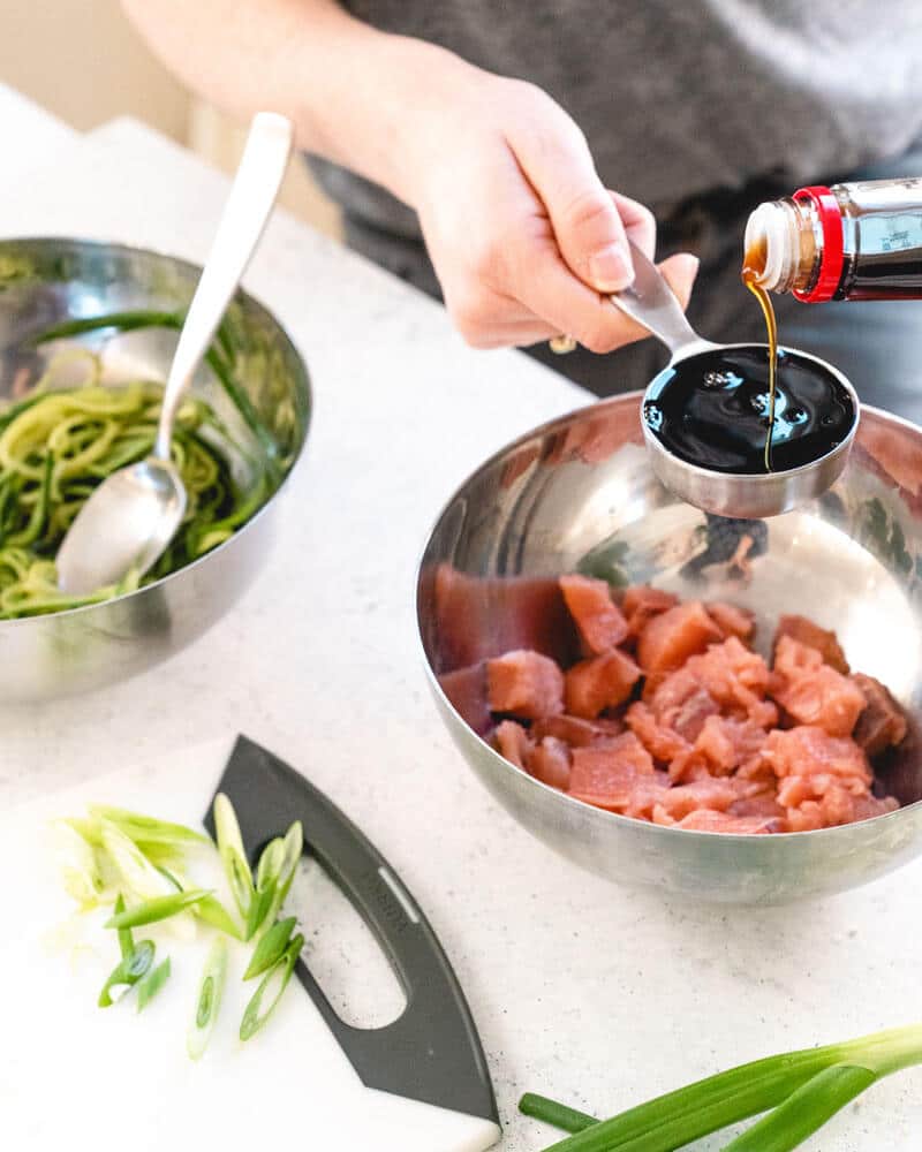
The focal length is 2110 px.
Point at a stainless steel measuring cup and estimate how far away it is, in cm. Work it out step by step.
Pixel: (705, 479)
Opposite edges: (632, 244), (786, 509)
Span in the image = √((786 - 632)² + (509 - 244)²) = 306 px
Real span ≈ 9.3 cm
Distance = focal length × real span / span in the image = 2110 × 9.3 / 306 = 64.1 cm
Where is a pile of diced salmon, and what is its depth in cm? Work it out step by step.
Pixel: (694, 718)
Opposite edges: (486, 680), (894, 745)
Span in the image = √((894 - 486)² + (745 - 680)²) = 413 px
Real span ≈ 13.5 cm
Distance = focal length × real span / span in the image = 2110 × 13.5 / 413 = 69.0 cm
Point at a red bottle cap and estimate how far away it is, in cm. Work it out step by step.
Pixel: (829, 243)
Opposite edges: (822, 184), (825, 300)
Span in the image = √((825 - 822)² + (300 - 184)²) = 116 px
Real span ≈ 3.2 cm
Distance = focal length × real span / span in the image = 2110 × 3.2 / 116 = 58.2 cm
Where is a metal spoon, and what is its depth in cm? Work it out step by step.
Pixel: (157, 482)
Opposite edges: (88, 592), (285, 119)
Span in the image = √((285 - 88)² + (592 - 119)²) = 512 px
Real span ≈ 18.4 cm
Distance = focal length × real span / span in the image = 2110 × 18.4 / 512 = 75.8 cm
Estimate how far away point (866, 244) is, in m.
0.592
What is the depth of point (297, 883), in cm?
67.1
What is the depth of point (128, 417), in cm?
81.6
